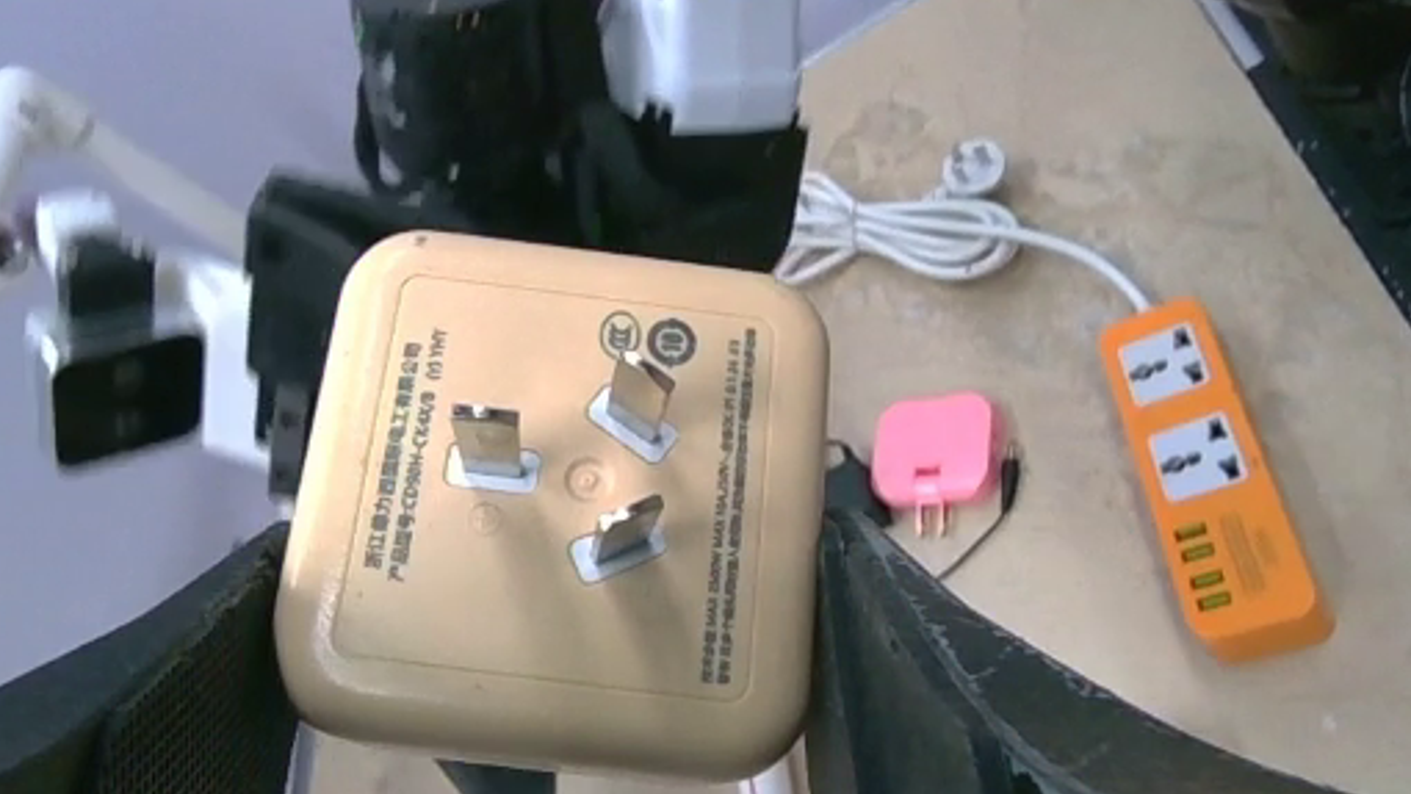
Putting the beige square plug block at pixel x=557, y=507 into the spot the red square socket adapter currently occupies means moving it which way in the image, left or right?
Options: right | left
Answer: right
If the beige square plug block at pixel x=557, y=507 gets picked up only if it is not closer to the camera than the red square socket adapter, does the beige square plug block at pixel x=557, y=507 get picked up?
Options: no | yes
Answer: no
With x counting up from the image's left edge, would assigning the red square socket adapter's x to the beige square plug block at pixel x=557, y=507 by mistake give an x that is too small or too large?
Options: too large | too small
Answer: too large
